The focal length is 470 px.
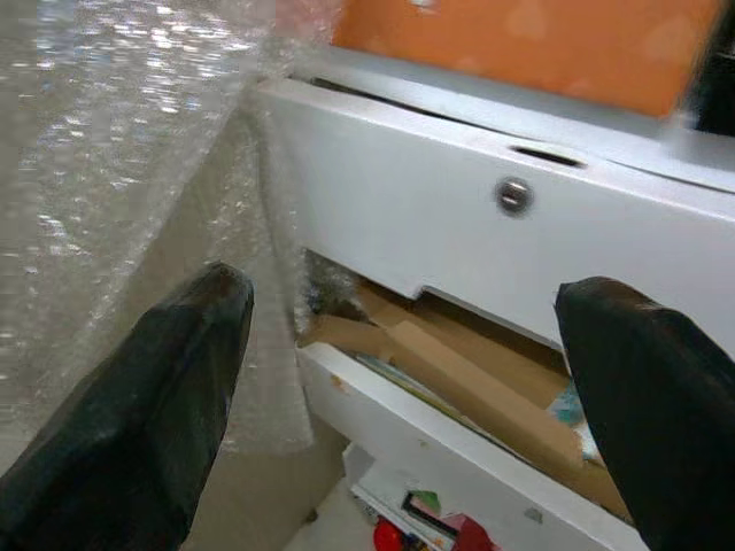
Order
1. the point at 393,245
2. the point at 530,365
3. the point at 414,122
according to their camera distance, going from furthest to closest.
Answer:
1. the point at 530,365
2. the point at 393,245
3. the point at 414,122

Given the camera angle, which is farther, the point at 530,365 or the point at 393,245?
the point at 530,365

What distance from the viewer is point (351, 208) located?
34.6 cm

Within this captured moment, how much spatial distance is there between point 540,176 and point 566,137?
0.028 meters

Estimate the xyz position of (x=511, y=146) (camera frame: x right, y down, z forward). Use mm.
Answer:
(80, -70, 257)

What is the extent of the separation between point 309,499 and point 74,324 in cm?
64.3

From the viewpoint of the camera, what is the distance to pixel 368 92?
0.317 metres

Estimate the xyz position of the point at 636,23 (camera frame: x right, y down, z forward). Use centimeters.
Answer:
(11.7, -10.7, 20.0)

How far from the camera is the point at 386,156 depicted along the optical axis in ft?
0.988

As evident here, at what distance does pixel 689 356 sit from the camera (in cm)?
6.6

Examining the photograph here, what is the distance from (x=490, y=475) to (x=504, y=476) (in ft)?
0.040

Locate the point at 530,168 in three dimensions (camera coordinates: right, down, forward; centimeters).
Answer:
(8.6, -5.5, 24.6)

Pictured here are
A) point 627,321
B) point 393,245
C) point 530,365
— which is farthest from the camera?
point 530,365

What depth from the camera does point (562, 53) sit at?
0.738ft

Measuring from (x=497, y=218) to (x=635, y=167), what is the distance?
75mm

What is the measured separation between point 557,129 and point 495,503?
35.4cm

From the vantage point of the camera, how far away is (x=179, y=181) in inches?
9.45

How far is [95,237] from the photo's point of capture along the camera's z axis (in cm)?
23.9

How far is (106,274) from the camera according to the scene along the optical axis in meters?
0.247

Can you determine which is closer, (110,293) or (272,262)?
(110,293)

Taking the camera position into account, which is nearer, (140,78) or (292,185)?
(140,78)

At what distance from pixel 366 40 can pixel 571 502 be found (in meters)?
0.391

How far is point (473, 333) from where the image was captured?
0.445 metres
